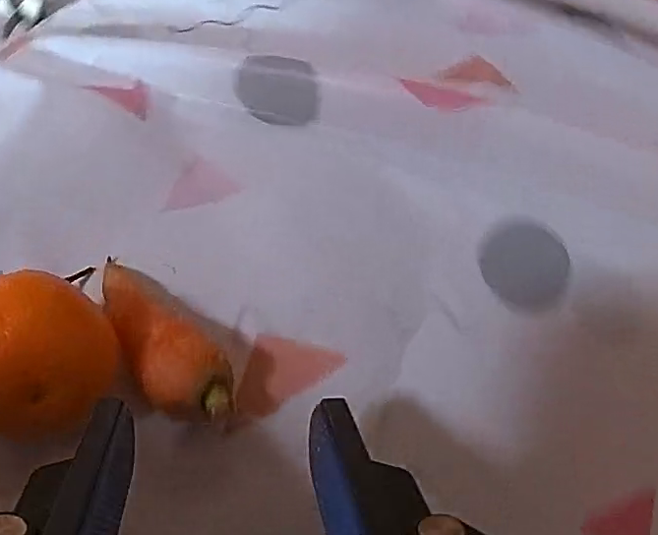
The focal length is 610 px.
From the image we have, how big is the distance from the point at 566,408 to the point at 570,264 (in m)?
0.049

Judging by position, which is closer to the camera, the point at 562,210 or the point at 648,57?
the point at 562,210

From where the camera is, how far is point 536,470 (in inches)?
5.58

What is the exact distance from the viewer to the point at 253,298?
165mm

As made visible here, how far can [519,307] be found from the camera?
0.171 meters

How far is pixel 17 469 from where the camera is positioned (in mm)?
124

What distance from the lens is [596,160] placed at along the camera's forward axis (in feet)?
0.592

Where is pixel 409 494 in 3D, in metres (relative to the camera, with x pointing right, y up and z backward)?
(0.013, -0.035, -0.089)

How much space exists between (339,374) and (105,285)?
66 millimetres

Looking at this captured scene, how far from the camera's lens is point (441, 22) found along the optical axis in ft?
0.831

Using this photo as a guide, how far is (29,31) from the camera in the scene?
242mm

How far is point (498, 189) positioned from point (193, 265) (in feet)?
0.327

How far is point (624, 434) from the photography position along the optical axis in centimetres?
14.9

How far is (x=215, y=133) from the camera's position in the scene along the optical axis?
20.0cm

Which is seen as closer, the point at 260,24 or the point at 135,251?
the point at 135,251

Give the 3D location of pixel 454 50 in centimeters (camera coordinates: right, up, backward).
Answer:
(5.6, 9.1, -24.3)

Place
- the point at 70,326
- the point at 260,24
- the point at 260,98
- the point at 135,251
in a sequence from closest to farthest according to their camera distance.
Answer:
the point at 70,326, the point at 135,251, the point at 260,98, the point at 260,24

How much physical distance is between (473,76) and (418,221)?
8.8 centimetres

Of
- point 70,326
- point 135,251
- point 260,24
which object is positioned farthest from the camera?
point 260,24

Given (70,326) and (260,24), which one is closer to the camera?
(70,326)

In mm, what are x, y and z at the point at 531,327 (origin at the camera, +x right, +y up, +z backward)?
(59, -17, -168)

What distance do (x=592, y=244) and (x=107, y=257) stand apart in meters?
0.151
